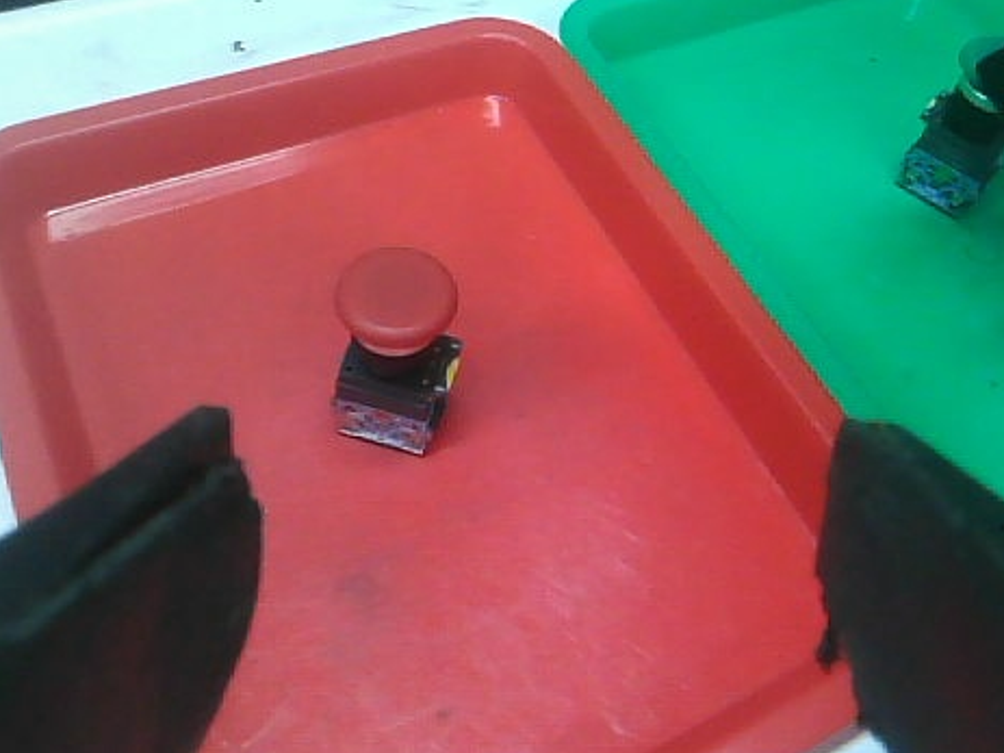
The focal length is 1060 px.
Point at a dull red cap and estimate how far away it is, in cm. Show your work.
Location: (395, 294)
Edges: (351, 333), (441, 265)
Apparent span = √((441 - 351)² + (333 - 265)²) = 113 px
True span ≈ 3.6 cm
Distance = focal length · true span / apparent span = 1060 · 3.6 / 113 = 33.8 cm
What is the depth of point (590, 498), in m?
0.375
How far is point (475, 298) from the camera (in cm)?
42.6
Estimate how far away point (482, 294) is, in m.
0.427
